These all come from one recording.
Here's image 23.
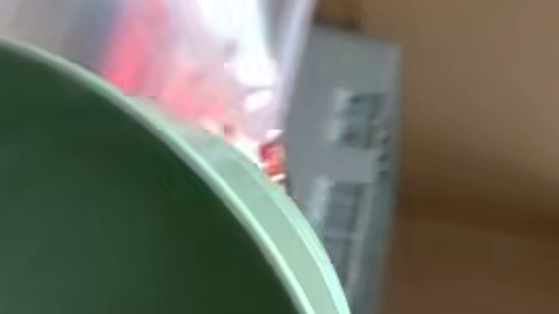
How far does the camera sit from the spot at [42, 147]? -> Estimated at 0.126 m.
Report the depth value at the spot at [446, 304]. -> About 1.186 m.
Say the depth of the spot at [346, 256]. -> The camera is 0.591 m from the spot at [346, 256].
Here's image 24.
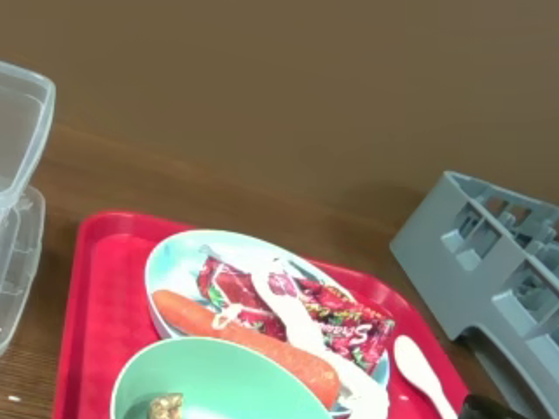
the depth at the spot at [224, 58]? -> The spot at [224, 58] sits about 0.573 m away.
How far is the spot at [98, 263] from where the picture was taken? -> Depth: 0.396 m.
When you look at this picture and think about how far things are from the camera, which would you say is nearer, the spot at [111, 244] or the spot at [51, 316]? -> The spot at [51, 316] is the nearer one.
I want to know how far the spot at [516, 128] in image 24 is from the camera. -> 0.687 m or so.
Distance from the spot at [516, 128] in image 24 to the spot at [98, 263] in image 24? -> ~0.503 m
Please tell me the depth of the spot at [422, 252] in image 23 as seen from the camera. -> It's roughly 1.231 m from the lens.
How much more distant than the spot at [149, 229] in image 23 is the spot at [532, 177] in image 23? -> It's 0.850 m deeper.
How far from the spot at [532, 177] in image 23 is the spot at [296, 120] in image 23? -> roughly 0.498 m
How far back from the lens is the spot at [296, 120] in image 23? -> About 0.641 m.
